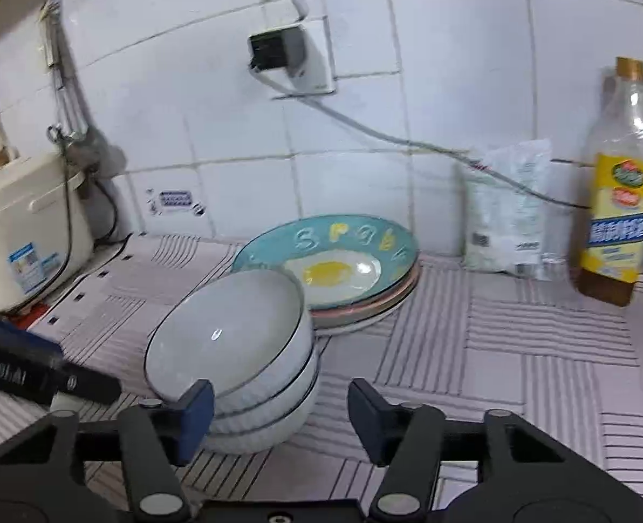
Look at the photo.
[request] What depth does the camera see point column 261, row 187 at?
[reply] Approximately 21.3 inches.
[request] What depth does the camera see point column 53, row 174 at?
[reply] Approximately 19.7 inches.
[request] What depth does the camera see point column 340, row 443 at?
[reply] Approximately 10.4 inches.
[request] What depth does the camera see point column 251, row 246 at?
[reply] Approximately 18.2 inches.
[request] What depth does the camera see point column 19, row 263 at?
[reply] Approximately 18.1 inches.
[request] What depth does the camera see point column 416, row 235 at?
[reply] Approximately 19.7 inches.
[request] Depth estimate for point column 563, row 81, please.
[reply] It's about 13.7 inches away.
